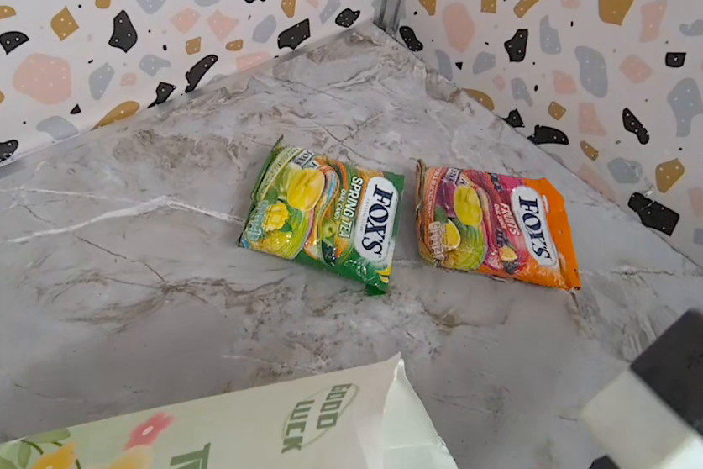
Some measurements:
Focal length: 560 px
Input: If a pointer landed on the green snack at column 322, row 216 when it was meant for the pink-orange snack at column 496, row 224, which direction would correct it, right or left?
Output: right
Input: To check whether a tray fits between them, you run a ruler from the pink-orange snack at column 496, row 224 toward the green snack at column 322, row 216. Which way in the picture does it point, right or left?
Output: left
